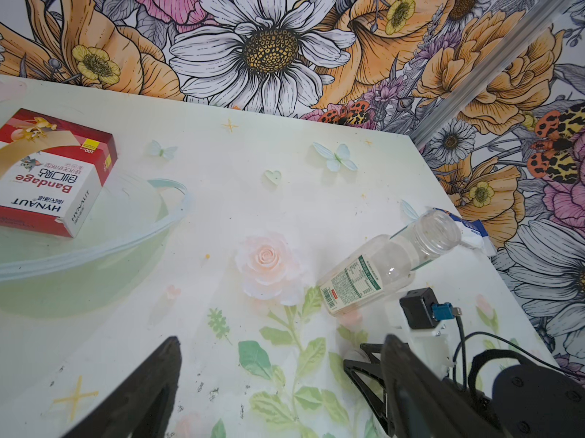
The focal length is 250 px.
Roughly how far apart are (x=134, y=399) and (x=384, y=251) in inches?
10.17

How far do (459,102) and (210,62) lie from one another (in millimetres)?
684

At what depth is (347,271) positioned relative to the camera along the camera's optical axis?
322 millimetres

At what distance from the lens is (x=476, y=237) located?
0.58 meters

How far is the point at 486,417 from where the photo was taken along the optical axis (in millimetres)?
226

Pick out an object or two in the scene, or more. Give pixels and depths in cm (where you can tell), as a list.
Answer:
- green-and-white labelled bottle (369, 272): 28.9 cm
- clear round dish (184, 200)
- red-and-white box (29, 171): 26.3 cm

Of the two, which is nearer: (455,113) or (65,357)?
(65,357)

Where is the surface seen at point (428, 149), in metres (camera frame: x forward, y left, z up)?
(0.814, -0.444, 0.214)

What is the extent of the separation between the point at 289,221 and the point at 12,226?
0.35 m

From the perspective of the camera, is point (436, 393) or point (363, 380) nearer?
point (436, 393)

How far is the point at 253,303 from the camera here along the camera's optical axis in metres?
0.34

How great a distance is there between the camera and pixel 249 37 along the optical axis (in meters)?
0.42

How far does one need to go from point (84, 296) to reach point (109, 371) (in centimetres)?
8.0

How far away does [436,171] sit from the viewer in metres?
0.79

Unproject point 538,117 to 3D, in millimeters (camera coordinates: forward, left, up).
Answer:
(579, -566, 220)

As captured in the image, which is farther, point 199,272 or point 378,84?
point 378,84

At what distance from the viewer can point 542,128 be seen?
0.58 metres

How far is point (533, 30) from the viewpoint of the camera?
0.57 m
